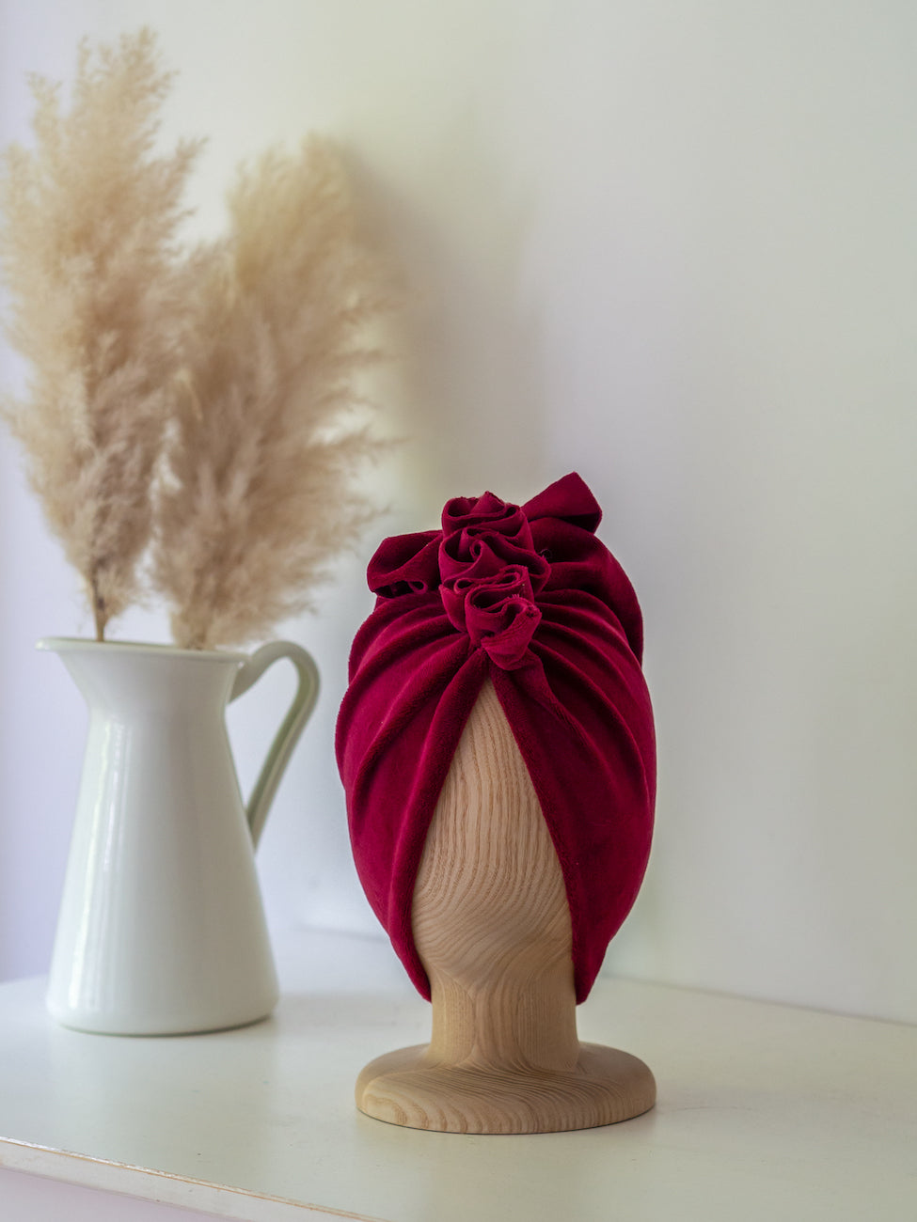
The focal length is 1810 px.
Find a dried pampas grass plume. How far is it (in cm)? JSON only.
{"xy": [267, 404], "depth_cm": 137.1}
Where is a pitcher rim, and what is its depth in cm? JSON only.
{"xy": [135, 649], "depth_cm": 126.0}
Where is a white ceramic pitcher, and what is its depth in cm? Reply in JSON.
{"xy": [166, 843], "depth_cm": 127.7}
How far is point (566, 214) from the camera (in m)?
1.401
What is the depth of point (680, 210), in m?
1.351
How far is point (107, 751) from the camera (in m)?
1.291
